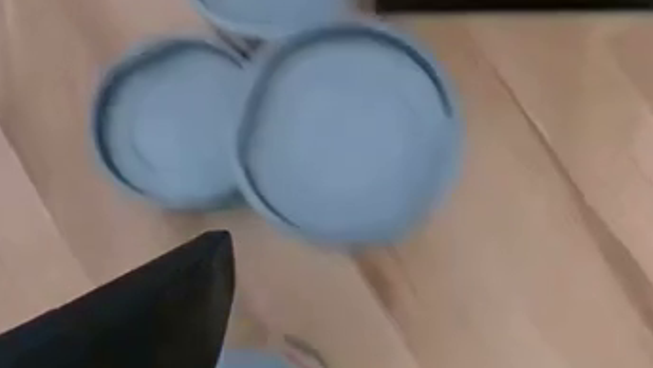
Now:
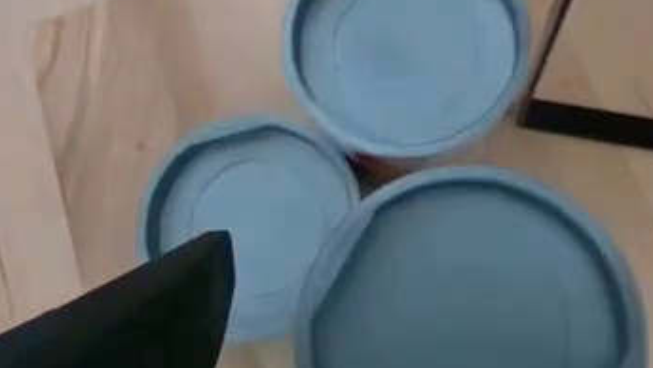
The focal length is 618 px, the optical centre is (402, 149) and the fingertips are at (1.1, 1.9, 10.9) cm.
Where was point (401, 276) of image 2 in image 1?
[295, 107]
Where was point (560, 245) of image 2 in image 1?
[402, 69]
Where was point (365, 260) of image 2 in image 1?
[265, 106]
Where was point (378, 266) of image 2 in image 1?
[277, 106]
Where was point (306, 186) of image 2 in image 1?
[217, 83]
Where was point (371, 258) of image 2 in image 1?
[269, 103]
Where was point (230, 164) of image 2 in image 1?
[152, 82]
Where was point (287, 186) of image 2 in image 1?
[202, 87]
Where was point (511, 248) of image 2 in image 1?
[369, 73]
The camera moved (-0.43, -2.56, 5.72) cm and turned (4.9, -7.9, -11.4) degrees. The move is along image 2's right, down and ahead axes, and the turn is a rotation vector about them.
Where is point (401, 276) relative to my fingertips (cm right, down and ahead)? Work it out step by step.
In image 1: (295, 107)
Lens distortion: small
With the camera's turn undone = (295, 107) rotated by (-4.9, 7.9, 11.4) degrees = (386, 148)
Shift in y = 148 - 276 = -128 px
Pixels from centre = 148 - 149 = -1 px
Depth = (focal length × move down - pixels from centre × move ahead) / shift = (618 × (-2.56) - (-1) × 5.72) / (-128) = (-1582.08 - (-5.72)) / (-128) = -1576.36 / (-128) = 12.3 cm
Right of the camera = (x - centre x) × depth / focal length = (401 - 402) × 12.3 / 618 = 0.0 cm
Down from the camera = (y - centre y) × depth / focal length = (276 - 149) × 12.3 / 618 = 2.5 cm
Offset = (right, down, depth) - fingertips = (0.0, 2.5, 12.3) - (1.1, 1.9, 10.9) = (-1.1, 0.6, 1.4) cm
Between the fingers? maybe
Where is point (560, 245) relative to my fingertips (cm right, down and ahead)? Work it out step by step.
In image 1: (402, 69)
Lens distortion: small
With the camera's turn undone = (402, 69) rotated by (-4.9, 7.9, 11.4) degrees = (498, 132)
Shift in y = 132 - 245 = -113 px
Pixels from centre = 132 - 149 = -17 px
Depth = (focal length × move down - pixels from centre × move ahead) / shift = (618 × (-2.56) - (-17) × 5.72) / (-113) = (-1582.08 - (-97.24)) / (-113) = -1484.84 / (-113) = 13.1 cm
Right of the camera = (x - centre x) × depth / focal length = (560 - 402) × 13.1 / 618 = 3.3 cm
Down from the camera = (y - centre y) × depth / focal length = (245 - 149) × 13.1 / 618 = 2.0 cm
Offset = (right, down, depth) - fingertips = (3.3, 2.0, 13.1) - (1.1, 1.9, 10.9) = (2.2, 0.1, 2.2) cm
Between the fingers? no
